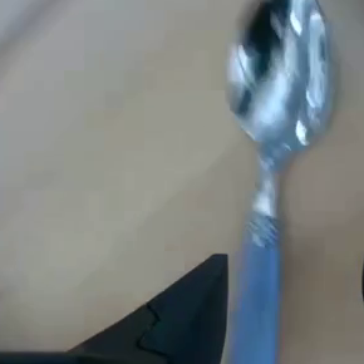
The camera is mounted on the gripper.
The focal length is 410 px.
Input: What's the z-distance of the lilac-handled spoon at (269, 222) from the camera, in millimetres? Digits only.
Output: 137
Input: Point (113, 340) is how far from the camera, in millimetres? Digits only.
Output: 61
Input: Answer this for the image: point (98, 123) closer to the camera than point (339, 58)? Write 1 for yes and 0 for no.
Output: 0
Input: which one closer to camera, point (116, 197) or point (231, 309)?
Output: point (231, 309)
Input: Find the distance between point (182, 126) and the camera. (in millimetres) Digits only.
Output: 157
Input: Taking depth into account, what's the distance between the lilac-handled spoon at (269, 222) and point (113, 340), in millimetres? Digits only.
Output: 86
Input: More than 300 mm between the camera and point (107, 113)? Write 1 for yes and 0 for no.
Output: 0
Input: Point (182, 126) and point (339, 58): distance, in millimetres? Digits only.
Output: 62
